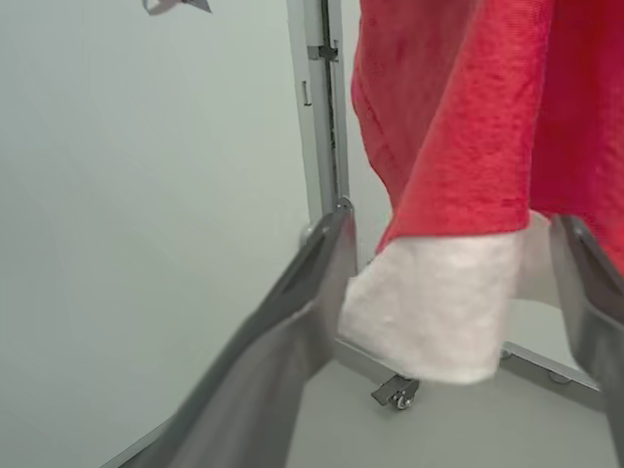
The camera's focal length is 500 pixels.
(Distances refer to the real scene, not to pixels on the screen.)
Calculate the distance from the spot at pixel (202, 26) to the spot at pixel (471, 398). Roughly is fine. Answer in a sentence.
The segment joining the spot at pixel (202, 26) and the spot at pixel (471, 398) has a length of 64 cm.
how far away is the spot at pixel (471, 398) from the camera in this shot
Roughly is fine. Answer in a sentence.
Relative to the camera, the spot at pixel (471, 398) sits at a depth of 76 cm.
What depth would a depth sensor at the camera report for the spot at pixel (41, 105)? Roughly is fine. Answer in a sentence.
The distance between the lens and the spot at pixel (41, 105) is 49 cm.
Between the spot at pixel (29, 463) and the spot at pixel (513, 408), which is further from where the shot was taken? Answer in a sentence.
Ranking the spot at pixel (513, 408) and the spot at pixel (29, 463) by depth, the farther comes out as the spot at pixel (513, 408).
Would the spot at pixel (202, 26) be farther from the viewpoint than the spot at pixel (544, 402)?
nope
